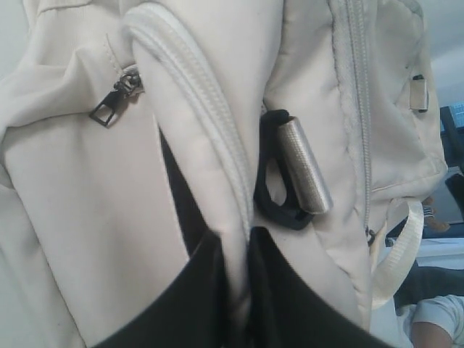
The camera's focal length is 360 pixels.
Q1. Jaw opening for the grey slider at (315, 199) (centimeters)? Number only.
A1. 1.1

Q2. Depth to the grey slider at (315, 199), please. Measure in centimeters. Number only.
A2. 14.4

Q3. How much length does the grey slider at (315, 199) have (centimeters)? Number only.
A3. 4.0

